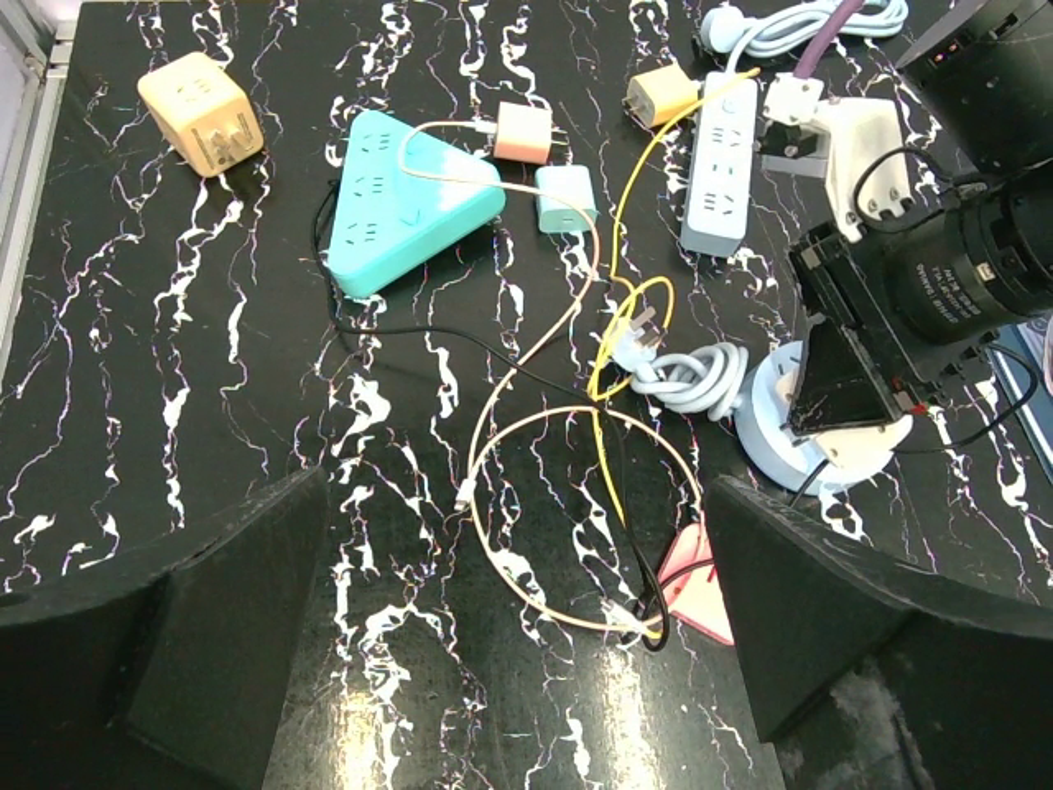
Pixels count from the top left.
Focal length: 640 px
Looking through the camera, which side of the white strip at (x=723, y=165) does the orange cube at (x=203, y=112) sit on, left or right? left
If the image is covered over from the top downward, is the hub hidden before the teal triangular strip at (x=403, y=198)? no
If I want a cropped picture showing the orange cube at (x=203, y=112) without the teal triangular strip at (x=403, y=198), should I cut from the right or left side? right
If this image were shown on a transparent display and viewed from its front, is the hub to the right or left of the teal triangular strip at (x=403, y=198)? right
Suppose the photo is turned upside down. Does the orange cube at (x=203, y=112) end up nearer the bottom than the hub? yes
